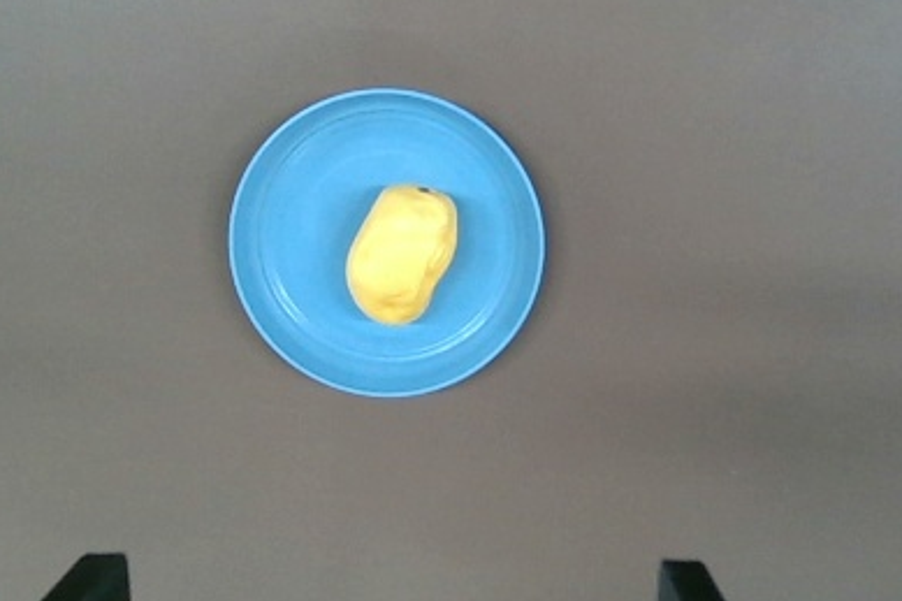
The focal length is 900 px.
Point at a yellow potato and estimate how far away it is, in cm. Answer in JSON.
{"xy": [402, 249], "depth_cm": 54.0}
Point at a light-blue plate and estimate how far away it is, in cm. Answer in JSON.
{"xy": [309, 189], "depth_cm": 57.5}
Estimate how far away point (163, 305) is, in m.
0.599
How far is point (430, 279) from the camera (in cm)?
55.0
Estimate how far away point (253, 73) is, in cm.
56.7
